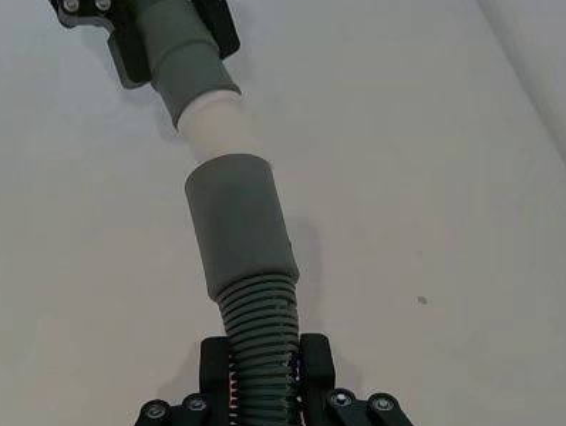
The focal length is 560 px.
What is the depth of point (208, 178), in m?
0.179
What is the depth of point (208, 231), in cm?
17.7
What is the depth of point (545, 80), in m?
0.375
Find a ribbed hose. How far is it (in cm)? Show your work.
Location: (258, 304)
Edges: (232, 373), (294, 371)
Apparent span = √((294 - 232)² + (373 - 371)²) = 62 px
Actual span ≈ 1.8 cm
Depth = focal length × actual span / apparent span = 560 × 1.8 / 62 = 16.3 cm
